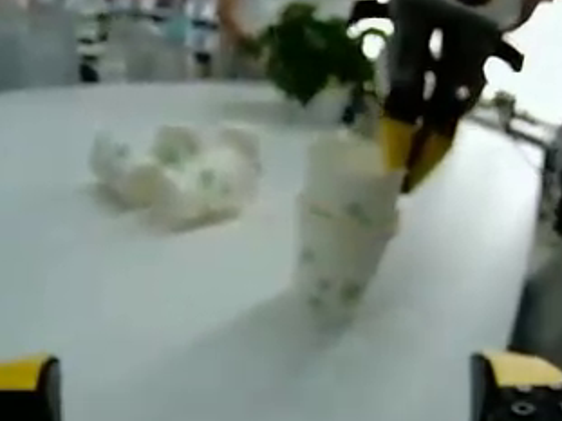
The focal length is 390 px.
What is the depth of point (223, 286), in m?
0.301
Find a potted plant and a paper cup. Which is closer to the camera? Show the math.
Potted plant: at (318, 67), depth ≈ 84.5 cm
Paper cup: at (338, 253), depth ≈ 24.2 cm
Comparison: 24.2 < 84.5
Closer to the camera: paper cup
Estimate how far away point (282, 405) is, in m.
0.200
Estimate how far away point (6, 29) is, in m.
0.875
